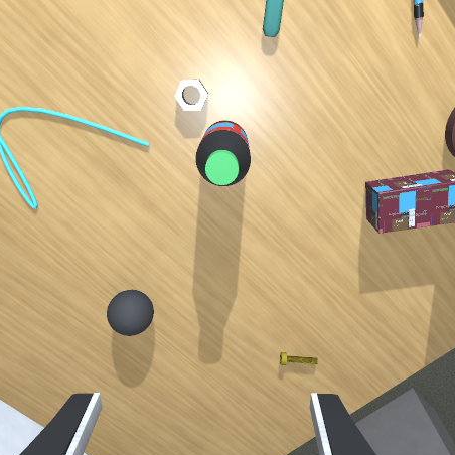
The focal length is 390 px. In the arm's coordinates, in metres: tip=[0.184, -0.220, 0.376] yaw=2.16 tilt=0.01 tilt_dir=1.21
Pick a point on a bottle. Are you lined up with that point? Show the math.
Bottle: pixel (223, 154)
Going straight down, the gripper lands at: (225, 183)
Error right in the picture ~ 0.000 m
Error up in the picture ~ 0.034 m
Picture right, in the arm's axes = (cos(yaw), sin(yaw)) = (cos(2.16), sin(2.16)) = (-0.556, 0.831)
Picture up, in the arm's axes = (-sin(yaw), cos(yaw)) = (-0.831, -0.556)
Move = error right * picture right + error up * picture up = 0.000 * (-0.556, 0.831) + 0.034 * (-0.831, -0.556) = (-0.028, -0.019) m
Goal = tip + move = (0.184, -0.220) + (-0.028, -0.019) = (0.156, -0.239) m
Distance to move = sqrt((-0.028)**2 + (-0.019)**2) = 0.034 m
Lined up (within 0.02 m)? 0.034 >= 0.02, so no
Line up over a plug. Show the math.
Plug: pixel (272, 17)
Going straight down, the gripper lands at: (225, 183)
Error right in the picture ~ 0.049 m
Error up in the picture ~ 0.152 m
Picture right, in the arm's axes = (cos(yaw), sin(yaw)) = (cos(2.16), sin(2.16)) = (-0.556, 0.831)
Picture up, in the arm's axes = (-sin(yaw), cos(yaw)) = (-0.831, -0.556)
Move = error right * picture right + error up * picture up = 0.049 * (-0.556, 0.831) + 0.152 * (-0.831, -0.556) = (-0.154, -0.044) m
Goal = tip + move = (0.184, -0.220) + (-0.154, -0.044) = (0.030, -0.264) m
Distance to move = sqrt((-0.154)**2 + (-0.044)**2) = 0.160 m
Lined up to begin with (within 0.02 m)? 0.160 >= 0.02, so no
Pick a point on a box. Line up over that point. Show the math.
Box: pixel (417, 200)
Going straight down, the gripper lands at: (225, 183)
Error right in the picture ~ 0.219 m
Error up in the picture ~ -0.036 m
Picture right, in the arm's axes = (cos(yaw), sin(yaw)) = (cos(2.16), sin(2.16)) = (-0.556, 0.831)
Picture up, in the arm's axes = (-sin(yaw), cos(yaw)) = (-0.831, -0.556)
Move = error right * picture right + error up * picture up = 0.219 * (-0.556, 0.831) + (-0.036) * (-0.831, -0.556) = (-0.092, 0.202) m
Goal = tip + move = (0.184, -0.220) + (-0.092, 0.202) = (0.092, -0.018) m
Distance to move = sqrt((-0.092)**2 + 0.202**2) = 0.222 m
Lined up to begin with (within 0.02 m)? 0.222 >= 0.02, so no
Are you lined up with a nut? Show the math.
Nut: pixel (181, 95)
Going straight down, the gripper lands at: (225, 183)
Error right in the picture ~ -0.049 m
Error up in the picture ~ 0.077 m
Picture right, in the arm's axes = (cos(yaw), sin(yaw)) = (cos(2.16), sin(2.16)) = (-0.556, 0.831)
Picture up, in the arm's axes = (-sin(yaw), cos(yaw)) = (-0.831, -0.556)
Move = error right * picture right + error up * picture up = -0.049 * (-0.556, 0.831) + 0.077 * (-0.831, -0.556) = (-0.037, -0.084) m
Goal = tip + move = (0.184, -0.220) + (-0.037, -0.084) = (0.147, -0.304) m
Distance to move = sqrt((-0.037)**2 + (-0.084)**2) = 0.092 m
Lined up (within 0.02 m)? 0.092 >= 0.02, so no
